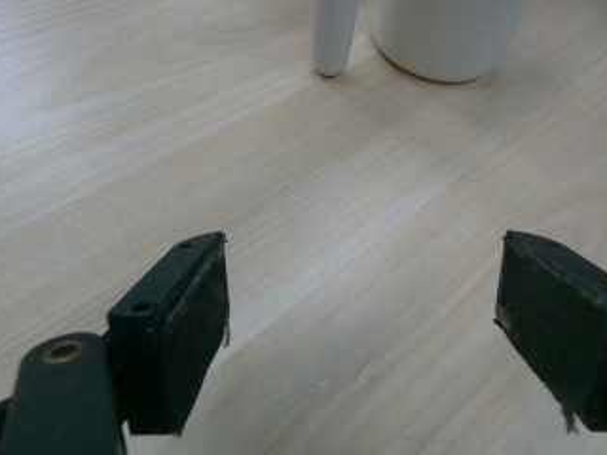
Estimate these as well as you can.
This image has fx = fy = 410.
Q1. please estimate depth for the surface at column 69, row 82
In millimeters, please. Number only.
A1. 187

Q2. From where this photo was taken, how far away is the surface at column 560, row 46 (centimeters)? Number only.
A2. 23.2

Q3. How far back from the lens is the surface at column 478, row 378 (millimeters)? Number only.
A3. 126

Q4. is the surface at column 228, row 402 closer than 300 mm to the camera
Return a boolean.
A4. true

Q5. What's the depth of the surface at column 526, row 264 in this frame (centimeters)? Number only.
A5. 8.1

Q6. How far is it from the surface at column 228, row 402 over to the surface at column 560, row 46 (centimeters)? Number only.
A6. 26.0

